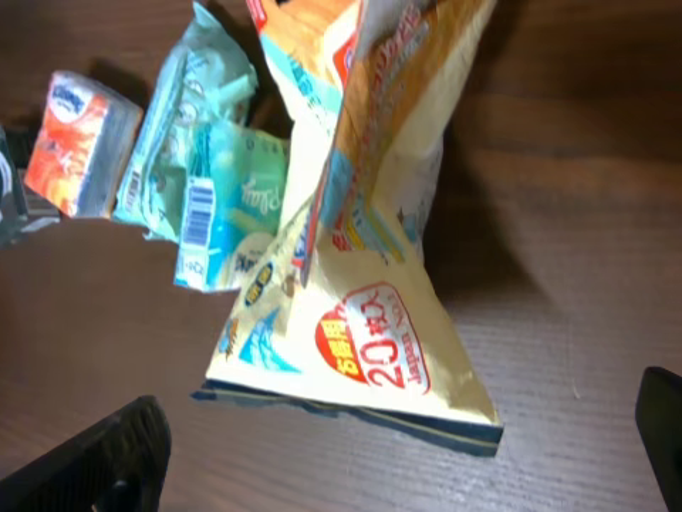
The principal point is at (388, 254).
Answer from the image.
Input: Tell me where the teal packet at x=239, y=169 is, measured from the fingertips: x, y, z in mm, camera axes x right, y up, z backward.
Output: (-64, 71, -104)
